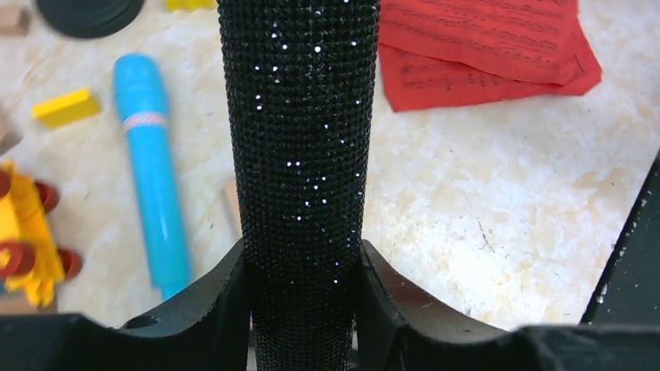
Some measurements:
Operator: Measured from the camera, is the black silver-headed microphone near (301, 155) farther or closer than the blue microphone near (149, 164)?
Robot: closer
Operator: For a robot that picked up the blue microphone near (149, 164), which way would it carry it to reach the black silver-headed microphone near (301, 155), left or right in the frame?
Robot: right
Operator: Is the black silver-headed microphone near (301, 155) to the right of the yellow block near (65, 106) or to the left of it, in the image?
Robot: right
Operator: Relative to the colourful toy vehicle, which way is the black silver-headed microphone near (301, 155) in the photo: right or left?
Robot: right
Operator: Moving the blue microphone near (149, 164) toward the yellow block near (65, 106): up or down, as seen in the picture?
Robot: up
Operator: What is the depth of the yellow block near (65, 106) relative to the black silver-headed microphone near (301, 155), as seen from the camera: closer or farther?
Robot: farther
